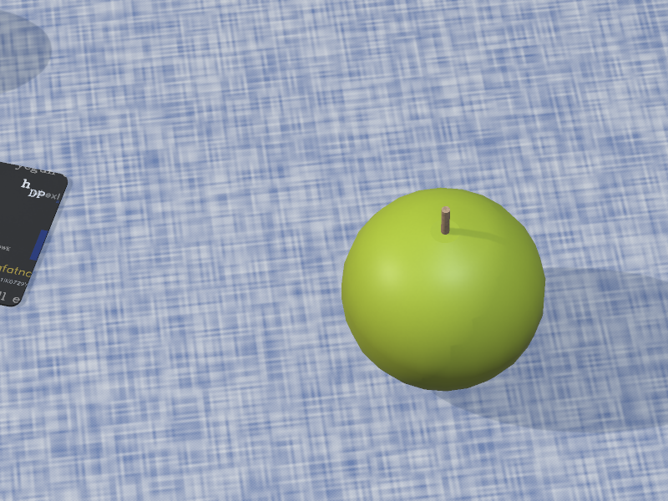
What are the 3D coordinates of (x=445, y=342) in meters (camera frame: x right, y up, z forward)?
(0.032, -0.027, 0.881)

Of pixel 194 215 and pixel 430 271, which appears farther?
pixel 194 215

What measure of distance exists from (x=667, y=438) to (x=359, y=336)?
0.098m

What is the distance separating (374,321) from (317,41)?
0.492 ft

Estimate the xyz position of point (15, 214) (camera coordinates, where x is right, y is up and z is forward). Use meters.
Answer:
(-0.101, 0.011, 0.961)

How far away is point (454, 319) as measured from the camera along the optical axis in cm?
87.8

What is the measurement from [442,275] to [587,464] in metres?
0.075

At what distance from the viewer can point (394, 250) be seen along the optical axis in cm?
88.5

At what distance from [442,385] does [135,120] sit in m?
0.155

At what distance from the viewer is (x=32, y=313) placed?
0.938 m

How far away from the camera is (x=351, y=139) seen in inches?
38.58

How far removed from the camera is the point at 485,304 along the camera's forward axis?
2.887 feet

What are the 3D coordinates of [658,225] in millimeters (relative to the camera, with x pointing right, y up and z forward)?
(102, 8, 957)

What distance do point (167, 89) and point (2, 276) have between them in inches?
3.60

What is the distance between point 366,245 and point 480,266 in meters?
0.036

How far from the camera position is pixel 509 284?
34.80 inches

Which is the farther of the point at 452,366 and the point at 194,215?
the point at 194,215

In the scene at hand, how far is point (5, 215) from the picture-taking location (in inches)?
37.82

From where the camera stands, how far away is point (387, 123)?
0.984 m

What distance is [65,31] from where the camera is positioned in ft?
3.313

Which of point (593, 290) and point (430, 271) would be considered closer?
point (430, 271)
